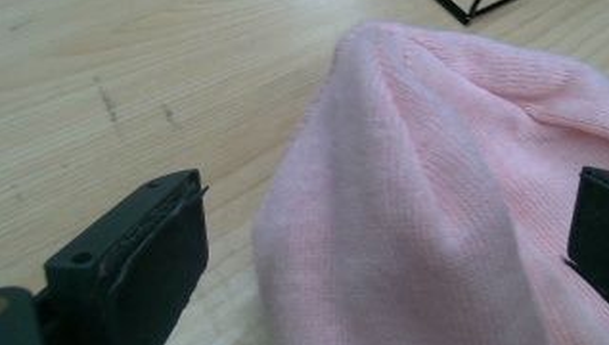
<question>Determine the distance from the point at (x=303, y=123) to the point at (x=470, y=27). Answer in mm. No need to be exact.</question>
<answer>108</answer>
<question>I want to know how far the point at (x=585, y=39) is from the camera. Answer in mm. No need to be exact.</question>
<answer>203</answer>
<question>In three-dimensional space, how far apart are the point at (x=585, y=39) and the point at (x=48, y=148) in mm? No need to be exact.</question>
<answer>262</answer>
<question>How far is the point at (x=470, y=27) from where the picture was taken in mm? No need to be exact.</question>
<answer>210</answer>
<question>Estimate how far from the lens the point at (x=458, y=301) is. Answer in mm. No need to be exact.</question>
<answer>98</answer>
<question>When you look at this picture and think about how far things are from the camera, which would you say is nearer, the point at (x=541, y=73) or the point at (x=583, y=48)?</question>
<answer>point at (x=541, y=73)</answer>
